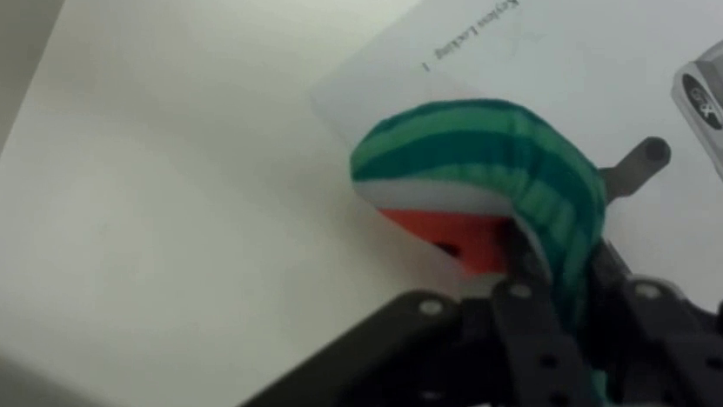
Q: distance from camera to the spot at pixel <490, 336>? Roughly is fine. Say it as you would aloud.
A: five inches
Q: I want to know how far the spot at pixel <315, 283> is from the camera. Roughly is fine. Say it as you would aloud.
A: eight inches
Q: How much distance separates the camera from the spot at pixel <111, 51>? Roughly is fine. Say it as you would aloud.
A: eight inches
